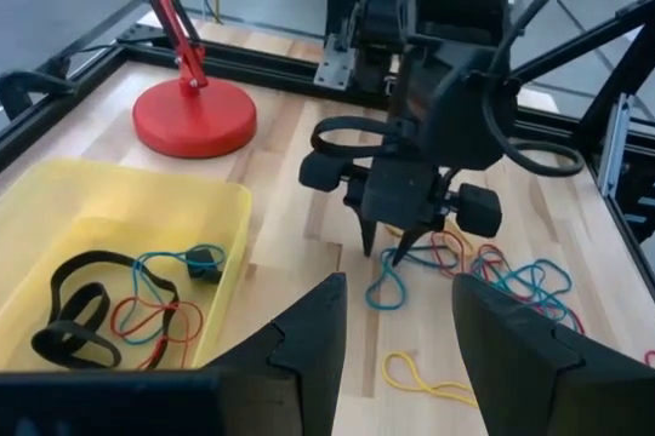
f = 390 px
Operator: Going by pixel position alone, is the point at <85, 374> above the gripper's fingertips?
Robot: No.
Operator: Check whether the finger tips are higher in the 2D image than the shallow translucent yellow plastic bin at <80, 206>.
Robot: No.
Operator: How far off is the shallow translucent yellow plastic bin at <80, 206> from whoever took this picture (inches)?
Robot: The depth is 14.9 inches.
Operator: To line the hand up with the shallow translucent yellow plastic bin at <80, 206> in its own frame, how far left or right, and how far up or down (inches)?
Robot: It's 11.4 inches left and 2.3 inches down in the gripper's frame.
